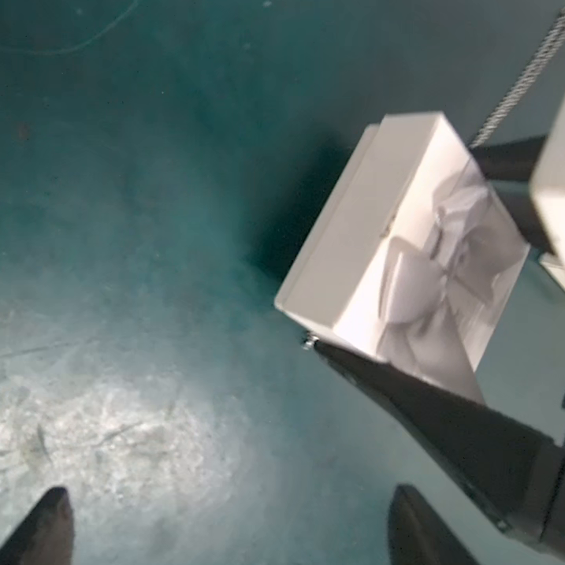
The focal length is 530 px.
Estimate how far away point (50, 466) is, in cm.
16.2
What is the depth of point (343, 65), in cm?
19.6
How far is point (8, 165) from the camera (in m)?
0.142
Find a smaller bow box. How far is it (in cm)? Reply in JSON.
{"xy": [398, 285], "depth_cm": 16.4}
